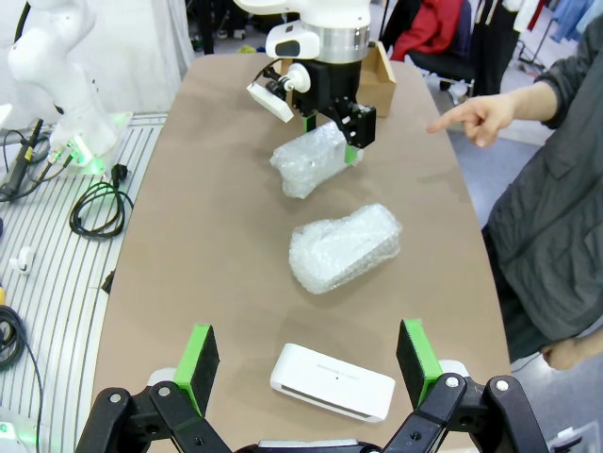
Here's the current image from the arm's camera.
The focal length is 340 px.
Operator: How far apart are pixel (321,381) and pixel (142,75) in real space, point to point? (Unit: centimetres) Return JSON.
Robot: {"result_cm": 186.3}
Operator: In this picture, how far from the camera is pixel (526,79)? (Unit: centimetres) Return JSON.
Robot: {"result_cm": 271.7}
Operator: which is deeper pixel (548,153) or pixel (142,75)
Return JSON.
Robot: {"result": "pixel (142,75)"}
